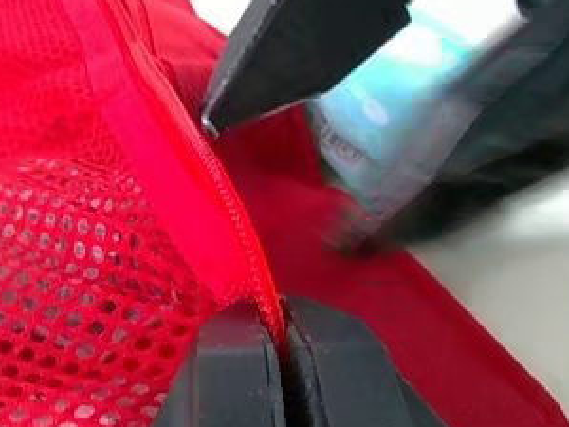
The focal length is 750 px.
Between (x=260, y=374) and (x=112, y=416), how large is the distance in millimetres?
42

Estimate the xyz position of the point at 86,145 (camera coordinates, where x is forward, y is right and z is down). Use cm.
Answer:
(15.2, -4.1, -1.4)

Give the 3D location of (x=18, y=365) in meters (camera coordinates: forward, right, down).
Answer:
(0.110, -0.041, 0.024)

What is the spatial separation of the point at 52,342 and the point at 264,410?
0.190ft

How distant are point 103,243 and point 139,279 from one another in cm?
1.1

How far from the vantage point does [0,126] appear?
16.0 cm

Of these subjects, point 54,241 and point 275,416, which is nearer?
point 275,416

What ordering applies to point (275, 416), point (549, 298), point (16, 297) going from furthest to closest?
point (549, 298)
point (16, 297)
point (275, 416)

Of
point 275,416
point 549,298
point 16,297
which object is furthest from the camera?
point 549,298

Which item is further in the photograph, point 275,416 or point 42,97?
point 42,97

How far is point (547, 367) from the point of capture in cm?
14.2

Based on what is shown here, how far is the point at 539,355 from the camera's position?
145mm

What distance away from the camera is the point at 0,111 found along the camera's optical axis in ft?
0.54

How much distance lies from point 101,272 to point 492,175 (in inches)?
2.86

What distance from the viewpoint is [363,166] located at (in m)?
0.17

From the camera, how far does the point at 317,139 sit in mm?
179

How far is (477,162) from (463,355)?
1.69 inches

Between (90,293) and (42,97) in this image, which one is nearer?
(90,293)

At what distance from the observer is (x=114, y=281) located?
122 mm

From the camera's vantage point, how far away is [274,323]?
0.278 ft

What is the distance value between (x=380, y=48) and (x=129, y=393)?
0.11 m

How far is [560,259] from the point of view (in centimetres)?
16.9

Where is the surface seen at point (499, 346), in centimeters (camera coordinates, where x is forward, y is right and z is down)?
(14.7, 4.1, 2.6)
